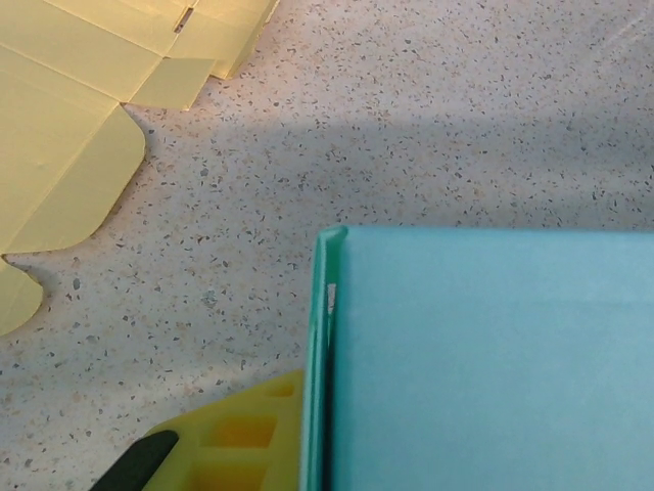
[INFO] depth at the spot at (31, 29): 0.229 metres
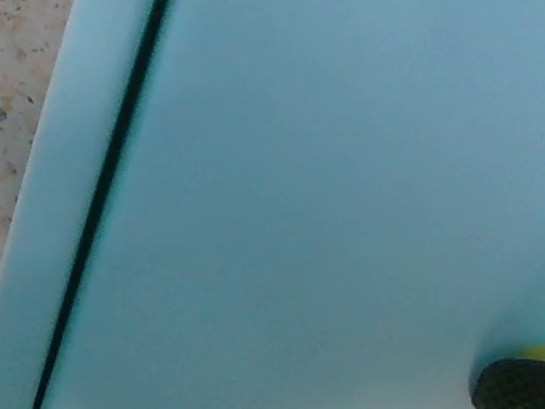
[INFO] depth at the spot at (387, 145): 0.079 metres
